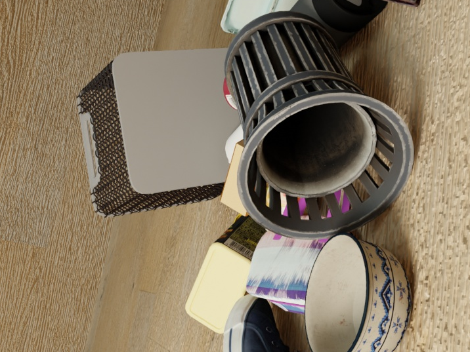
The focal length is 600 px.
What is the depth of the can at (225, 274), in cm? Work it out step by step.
Endpoints: (250, 217), (203, 325)
Real span ≈ 15.7 cm
Span in the image = √((250 − 203)² + (325 − 217)²) = 118 px
Depth = focal length × real span / span in the image = 600 × 15.7 / 118 = 79.8 cm
